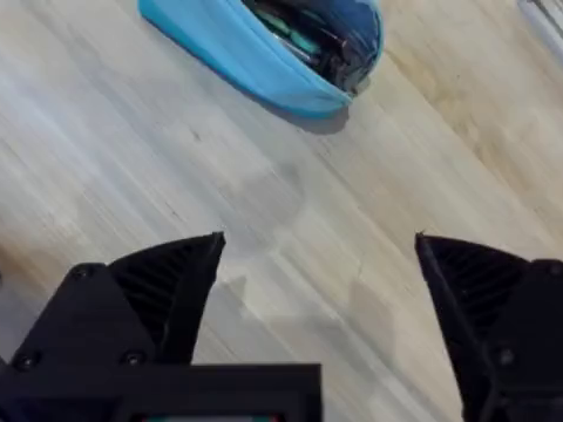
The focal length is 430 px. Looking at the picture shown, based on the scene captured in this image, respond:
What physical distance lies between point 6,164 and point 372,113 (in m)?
0.339

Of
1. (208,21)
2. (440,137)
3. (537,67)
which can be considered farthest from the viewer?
(537,67)

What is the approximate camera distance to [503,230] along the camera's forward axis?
44.0cm

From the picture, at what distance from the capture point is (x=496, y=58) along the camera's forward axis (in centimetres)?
46.9

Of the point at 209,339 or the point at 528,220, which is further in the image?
the point at 528,220

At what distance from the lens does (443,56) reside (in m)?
0.459

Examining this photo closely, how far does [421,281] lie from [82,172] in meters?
0.333

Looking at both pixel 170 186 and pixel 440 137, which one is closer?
pixel 170 186

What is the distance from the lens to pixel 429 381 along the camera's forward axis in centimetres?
40.7

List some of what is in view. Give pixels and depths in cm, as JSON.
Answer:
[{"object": "open bag", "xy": [270, 48], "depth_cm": 34.0}]

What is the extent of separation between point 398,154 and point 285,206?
13.1cm

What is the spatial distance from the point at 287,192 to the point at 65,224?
19.7cm

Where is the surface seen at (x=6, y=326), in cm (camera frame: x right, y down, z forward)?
(-22.3, 9.4, 37.0)

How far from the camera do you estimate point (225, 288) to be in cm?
39.6

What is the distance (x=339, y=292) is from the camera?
1.338 feet

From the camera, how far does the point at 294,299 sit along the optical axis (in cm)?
40.2

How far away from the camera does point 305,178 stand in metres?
0.420

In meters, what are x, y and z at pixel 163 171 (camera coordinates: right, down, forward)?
(-0.107, -0.036, 0.403)
